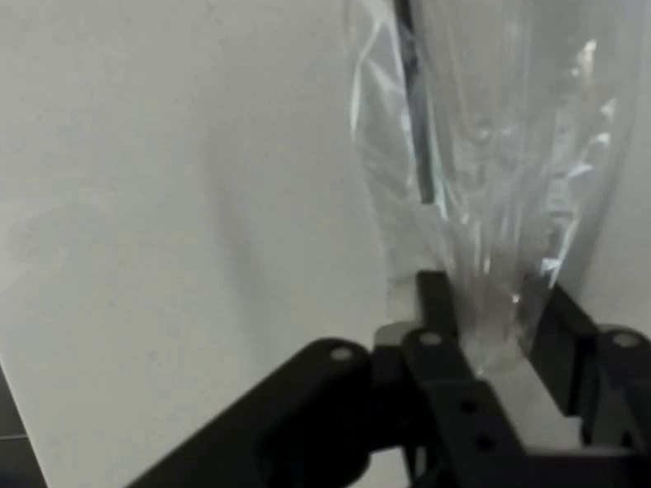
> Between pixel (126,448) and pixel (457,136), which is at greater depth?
Comparing pixel (457,136) and pixel (126,448), the more distant object is pixel (126,448).
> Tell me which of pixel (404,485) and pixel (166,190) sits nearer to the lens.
Comparing pixel (404,485) with pixel (166,190), the nearer to the camera is pixel (166,190).
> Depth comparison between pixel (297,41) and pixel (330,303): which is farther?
Of pixel (297,41) and pixel (330,303), the one sitting further away is pixel (330,303).
